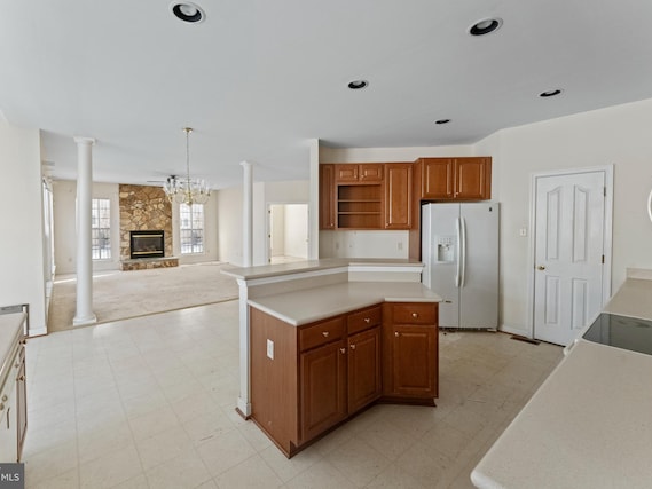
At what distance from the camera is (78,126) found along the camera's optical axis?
3.68 m

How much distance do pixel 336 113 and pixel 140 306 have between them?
458cm

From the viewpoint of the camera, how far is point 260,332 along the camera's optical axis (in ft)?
7.14

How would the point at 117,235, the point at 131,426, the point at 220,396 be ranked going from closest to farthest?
the point at 131,426
the point at 220,396
the point at 117,235

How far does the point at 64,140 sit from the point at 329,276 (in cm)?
443

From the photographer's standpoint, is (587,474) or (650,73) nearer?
(587,474)

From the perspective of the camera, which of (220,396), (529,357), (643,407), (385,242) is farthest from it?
(385,242)

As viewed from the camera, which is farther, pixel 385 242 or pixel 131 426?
pixel 385 242

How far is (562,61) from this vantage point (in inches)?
93.7

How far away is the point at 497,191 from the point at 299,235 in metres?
7.72

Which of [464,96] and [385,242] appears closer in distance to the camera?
[464,96]

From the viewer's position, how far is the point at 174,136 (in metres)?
4.21

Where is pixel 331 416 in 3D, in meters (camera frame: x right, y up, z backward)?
(0.03, -1.16, -2.08)

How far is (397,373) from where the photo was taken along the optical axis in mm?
2468

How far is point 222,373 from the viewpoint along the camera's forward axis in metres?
2.98

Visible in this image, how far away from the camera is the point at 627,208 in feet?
10.8

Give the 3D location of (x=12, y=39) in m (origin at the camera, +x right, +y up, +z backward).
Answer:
(-2.08, 1.36, -1.93)

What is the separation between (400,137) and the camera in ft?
13.6

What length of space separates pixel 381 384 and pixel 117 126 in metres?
4.19

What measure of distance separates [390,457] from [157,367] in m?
2.43

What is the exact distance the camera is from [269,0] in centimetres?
166

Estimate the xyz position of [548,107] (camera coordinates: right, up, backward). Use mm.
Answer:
(2290, 1424, -3300)

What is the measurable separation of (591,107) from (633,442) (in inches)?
148
